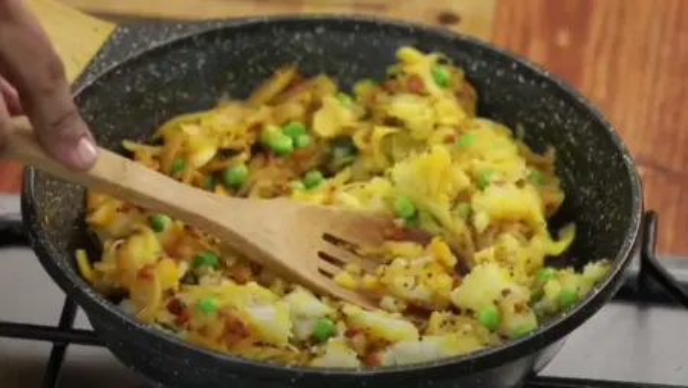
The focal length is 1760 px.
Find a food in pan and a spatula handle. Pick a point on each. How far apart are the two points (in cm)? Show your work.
Food in pan: at (352, 167), depth ≈ 85.4 cm
Spatula handle: at (110, 176), depth ≈ 74.8 cm
Offset in the image plane ≈ 10.4 cm
Depth offset = 85.4 - 74.8 = 10.6 cm
Distance = √(offset in the image plane² + depth offset²) = √(10.4² + 10.6²) = 14.8 cm
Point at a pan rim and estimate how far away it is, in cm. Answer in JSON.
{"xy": [398, 371], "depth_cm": 67.4}
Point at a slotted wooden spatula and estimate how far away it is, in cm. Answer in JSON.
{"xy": [228, 216], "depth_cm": 77.7}
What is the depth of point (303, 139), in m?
0.850
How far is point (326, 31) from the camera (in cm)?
86.8
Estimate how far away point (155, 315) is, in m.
0.758
